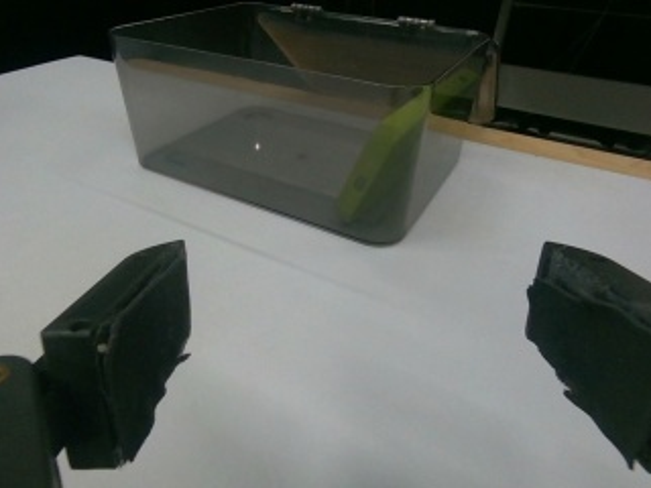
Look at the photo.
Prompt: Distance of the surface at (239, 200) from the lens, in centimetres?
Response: ~30.8 centimetres

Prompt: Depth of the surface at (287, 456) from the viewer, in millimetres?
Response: ~168 millimetres

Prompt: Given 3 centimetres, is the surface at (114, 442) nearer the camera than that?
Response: No

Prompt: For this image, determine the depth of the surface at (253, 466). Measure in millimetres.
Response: ~164 millimetres

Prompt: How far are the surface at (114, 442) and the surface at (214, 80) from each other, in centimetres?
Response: ~24.0 centimetres

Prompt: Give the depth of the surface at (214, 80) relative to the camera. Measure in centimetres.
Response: ~26.5 centimetres

